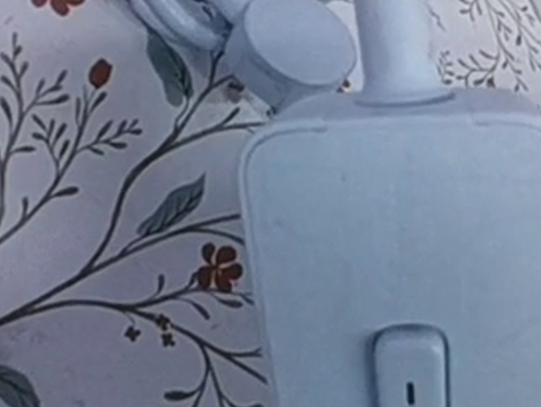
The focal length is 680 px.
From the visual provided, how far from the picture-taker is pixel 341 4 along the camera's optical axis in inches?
10.28

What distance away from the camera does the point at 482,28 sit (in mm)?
318

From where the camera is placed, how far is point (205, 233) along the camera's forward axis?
197mm

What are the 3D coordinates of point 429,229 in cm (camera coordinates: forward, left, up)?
(8.4, -2.0, -0.3)

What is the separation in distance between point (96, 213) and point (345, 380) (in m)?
0.106

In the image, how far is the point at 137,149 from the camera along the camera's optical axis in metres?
0.193

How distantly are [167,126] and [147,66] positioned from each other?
0.020 m

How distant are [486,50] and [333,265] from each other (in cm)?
25.8

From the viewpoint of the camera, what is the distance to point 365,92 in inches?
3.58

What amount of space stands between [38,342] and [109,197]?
0.045 m

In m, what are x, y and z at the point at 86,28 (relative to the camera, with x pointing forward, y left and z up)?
(0.193, 0.056, 0.052)

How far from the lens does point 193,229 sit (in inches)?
7.67

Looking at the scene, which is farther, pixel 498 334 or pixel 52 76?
pixel 52 76

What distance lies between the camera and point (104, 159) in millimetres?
185

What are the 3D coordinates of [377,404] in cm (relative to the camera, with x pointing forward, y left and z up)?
(9.4, -1.5, -2.9)

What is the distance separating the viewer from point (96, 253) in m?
0.176

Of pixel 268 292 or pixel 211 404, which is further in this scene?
pixel 211 404

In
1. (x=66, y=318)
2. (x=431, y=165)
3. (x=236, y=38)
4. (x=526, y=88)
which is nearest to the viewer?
(x=431, y=165)

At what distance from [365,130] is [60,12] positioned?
0.454ft

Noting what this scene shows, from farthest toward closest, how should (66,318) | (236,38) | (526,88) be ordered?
(526,88) > (236,38) > (66,318)

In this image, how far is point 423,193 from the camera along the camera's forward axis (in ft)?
0.274

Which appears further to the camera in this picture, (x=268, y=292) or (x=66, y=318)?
(x=66, y=318)

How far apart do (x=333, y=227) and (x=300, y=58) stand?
0.116m
